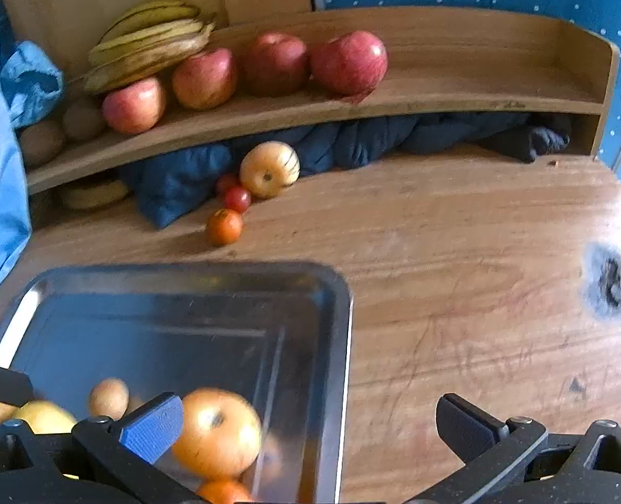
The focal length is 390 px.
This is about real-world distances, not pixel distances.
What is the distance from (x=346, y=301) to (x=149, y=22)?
0.34m

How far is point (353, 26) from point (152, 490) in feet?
1.39

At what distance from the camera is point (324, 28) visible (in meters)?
0.36

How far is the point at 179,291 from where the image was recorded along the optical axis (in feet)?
0.93

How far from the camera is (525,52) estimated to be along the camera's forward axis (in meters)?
0.37

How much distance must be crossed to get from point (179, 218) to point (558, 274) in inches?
12.85

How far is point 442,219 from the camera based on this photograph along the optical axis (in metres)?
0.31

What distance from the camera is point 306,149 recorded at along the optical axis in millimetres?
361

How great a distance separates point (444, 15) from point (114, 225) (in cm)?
41.1

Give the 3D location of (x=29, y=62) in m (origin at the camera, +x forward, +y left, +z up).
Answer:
(0.306, 0.294, 0.215)

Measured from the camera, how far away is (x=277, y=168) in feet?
1.09

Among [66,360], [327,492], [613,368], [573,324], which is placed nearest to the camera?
[327,492]

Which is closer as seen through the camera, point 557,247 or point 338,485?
point 338,485

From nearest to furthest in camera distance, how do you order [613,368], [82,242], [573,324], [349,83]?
[613,368] < [573,324] < [349,83] < [82,242]

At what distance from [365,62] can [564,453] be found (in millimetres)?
322

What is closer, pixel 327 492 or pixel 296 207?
pixel 327 492

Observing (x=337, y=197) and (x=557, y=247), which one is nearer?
(x=557, y=247)

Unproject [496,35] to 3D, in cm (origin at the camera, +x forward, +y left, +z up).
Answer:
(36.4, -20.7, 25.3)

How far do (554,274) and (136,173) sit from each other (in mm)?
380

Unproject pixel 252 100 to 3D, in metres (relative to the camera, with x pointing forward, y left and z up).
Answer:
(0.362, 0.055, 0.148)

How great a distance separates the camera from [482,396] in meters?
0.20

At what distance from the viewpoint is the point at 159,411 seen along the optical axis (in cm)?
10.0

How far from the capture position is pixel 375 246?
0.29 meters
